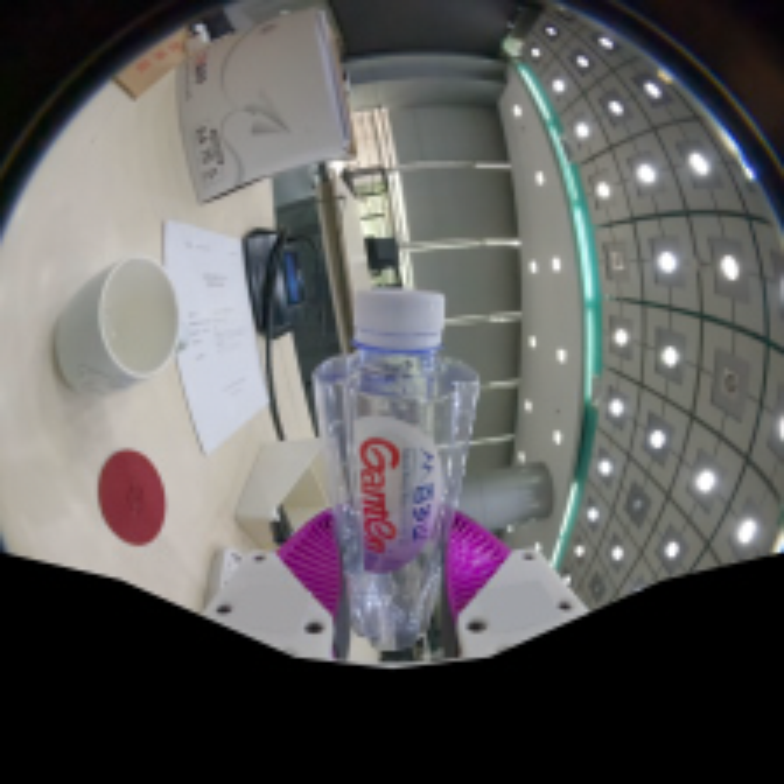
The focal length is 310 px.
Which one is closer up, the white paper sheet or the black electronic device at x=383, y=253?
white paper sheet
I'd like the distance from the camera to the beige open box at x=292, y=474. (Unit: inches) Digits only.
16.1
